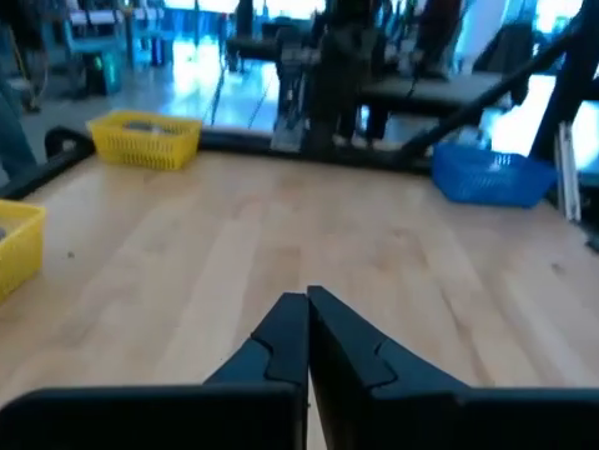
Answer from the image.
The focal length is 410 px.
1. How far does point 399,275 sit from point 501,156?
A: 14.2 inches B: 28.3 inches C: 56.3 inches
A
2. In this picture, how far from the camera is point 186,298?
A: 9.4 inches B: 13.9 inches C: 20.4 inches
B
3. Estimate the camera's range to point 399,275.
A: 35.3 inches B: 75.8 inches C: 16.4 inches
C
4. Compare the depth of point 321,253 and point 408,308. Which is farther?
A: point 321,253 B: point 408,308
A
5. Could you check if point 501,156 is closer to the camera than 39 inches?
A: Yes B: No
A
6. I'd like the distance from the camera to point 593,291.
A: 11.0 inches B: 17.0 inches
B
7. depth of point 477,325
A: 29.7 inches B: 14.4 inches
B
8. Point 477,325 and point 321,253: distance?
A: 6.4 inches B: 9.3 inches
A
